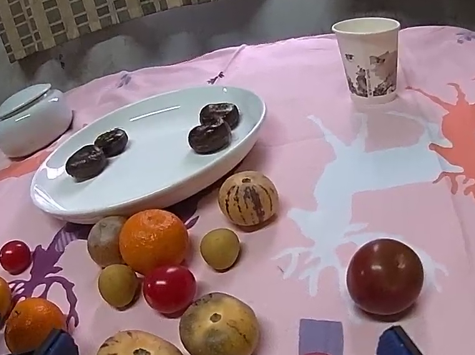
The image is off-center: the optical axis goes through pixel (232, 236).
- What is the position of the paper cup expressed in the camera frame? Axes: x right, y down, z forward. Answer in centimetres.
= [13.4, -17.8, 32.6]
